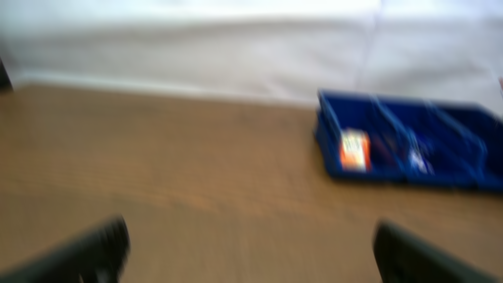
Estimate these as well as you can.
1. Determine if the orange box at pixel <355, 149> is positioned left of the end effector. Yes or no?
no
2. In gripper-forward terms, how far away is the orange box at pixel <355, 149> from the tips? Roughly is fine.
Close to 27 cm.
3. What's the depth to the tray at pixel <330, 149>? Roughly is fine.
Close to 39 cm.
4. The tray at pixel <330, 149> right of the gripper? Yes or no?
yes
